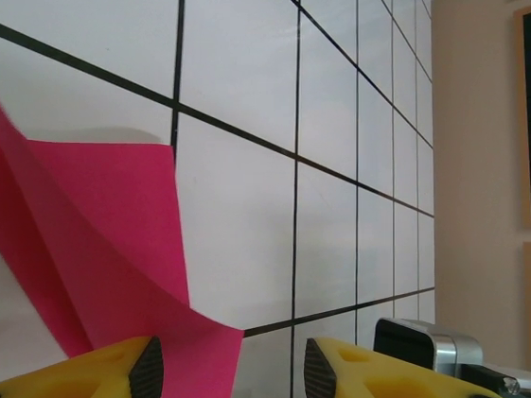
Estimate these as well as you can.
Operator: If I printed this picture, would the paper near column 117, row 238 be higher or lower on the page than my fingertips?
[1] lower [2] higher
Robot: [2] higher
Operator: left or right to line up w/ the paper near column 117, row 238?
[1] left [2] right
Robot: [1] left
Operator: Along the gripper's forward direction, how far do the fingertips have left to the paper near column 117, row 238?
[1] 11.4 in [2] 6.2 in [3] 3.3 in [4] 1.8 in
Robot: [4] 1.8 in
